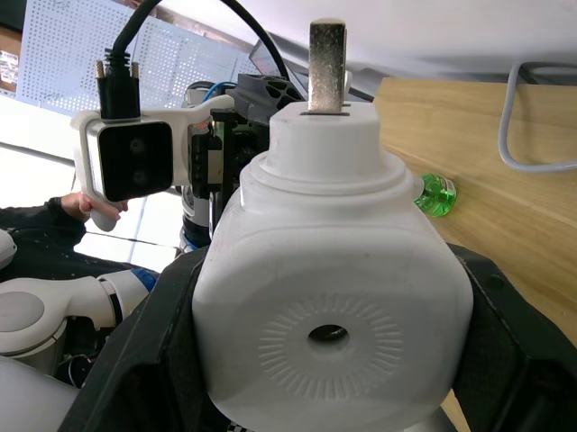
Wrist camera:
So how much further back is the surface at (201,112) than the surface at (351,334), then, in cm? Digits only.
12.8

Work out how far the surface at (172,83) is from the camera's viewpoint. Report lengths in cm. Digits only.
117.4

What distance is the surface at (24,40) from the camera at, in cm? Digits only.
103.6

What distance separates the surface at (261,194) from the camera, in cm? Digits only.
6.9

How far is the surface at (389,190) from me, looking through this camera, in cm? Digits only.
6.8

